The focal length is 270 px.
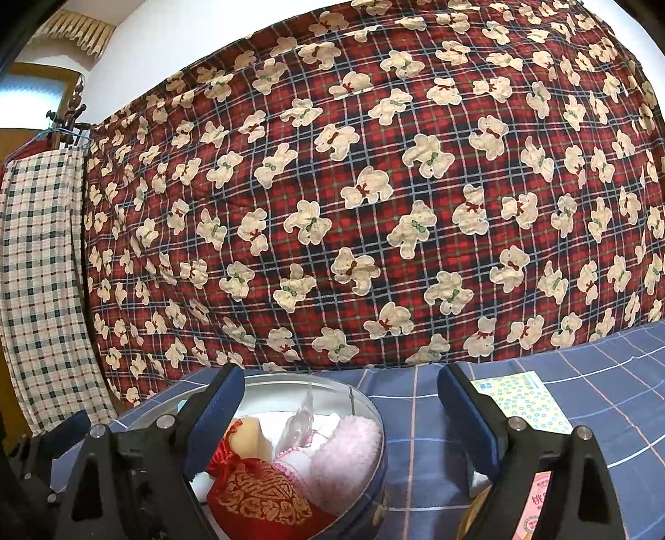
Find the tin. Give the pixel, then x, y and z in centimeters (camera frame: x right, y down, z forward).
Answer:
[376,484], at (2.7, 13.5, 12.7)

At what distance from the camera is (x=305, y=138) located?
1.332ft

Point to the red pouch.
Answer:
(258, 493)

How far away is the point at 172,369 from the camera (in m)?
0.57

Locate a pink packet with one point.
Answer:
(533, 515)

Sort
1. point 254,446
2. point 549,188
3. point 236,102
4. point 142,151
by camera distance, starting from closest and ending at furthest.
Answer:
point 254,446 < point 549,188 < point 236,102 < point 142,151

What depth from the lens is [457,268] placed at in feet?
1.21

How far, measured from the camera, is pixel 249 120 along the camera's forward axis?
0.45 meters

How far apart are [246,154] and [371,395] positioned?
449mm

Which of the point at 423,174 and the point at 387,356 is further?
the point at 387,356

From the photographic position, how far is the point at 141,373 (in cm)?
59.7

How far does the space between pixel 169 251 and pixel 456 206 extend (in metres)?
0.54

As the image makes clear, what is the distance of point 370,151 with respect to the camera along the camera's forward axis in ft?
1.22

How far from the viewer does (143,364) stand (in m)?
0.60

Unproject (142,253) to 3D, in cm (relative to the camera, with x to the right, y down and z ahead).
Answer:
(-45.4, -5.1, 52.6)

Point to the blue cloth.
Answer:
[620, 406]

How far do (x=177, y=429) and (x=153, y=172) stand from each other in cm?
62.5

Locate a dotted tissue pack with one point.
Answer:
(524, 402)

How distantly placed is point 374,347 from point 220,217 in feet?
1.15

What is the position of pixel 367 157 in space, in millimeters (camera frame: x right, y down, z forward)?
(50, -168, 375)

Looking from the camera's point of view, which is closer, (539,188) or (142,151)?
(539,188)

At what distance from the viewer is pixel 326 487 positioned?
133 millimetres
